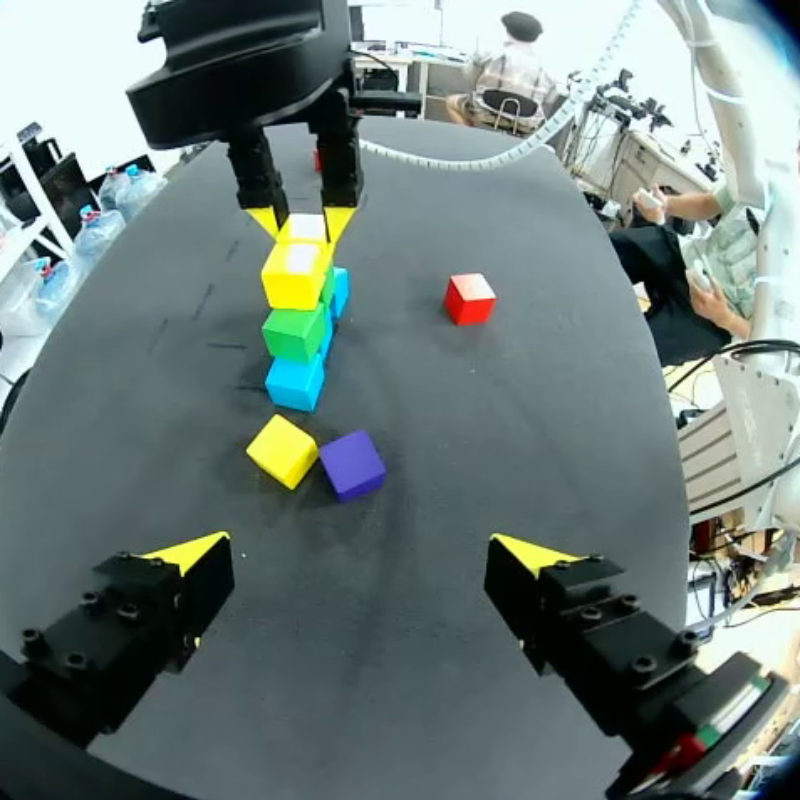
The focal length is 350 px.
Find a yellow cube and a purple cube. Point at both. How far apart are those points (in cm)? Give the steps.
Yellow cube: at (284, 451), depth ≈ 20.3 cm
Purple cube: at (354, 468), depth ≈ 19.8 cm
Gap across the image ≈ 4.2 cm
Depth gap = 20.3 - 19.8 = 0.5 cm
Total distance = √(gap across the image² + depth gap²) = √(4.2² + 0.5²) = 4.2 cm
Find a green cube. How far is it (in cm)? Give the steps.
Pixel: (296, 334)
Edges: (294, 311), (294, 359)
Apparent size = 359 - 311 = 48 px
Real size ≈ 3.0 cm
Depth = focal length × real size / apparent size = 350 × 3.0 / 48 = 21.9 cm
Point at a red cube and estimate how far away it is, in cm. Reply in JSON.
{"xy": [470, 297], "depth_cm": 25.5}
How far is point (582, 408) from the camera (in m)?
0.245
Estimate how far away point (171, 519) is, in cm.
21.1
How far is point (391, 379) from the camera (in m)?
0.257
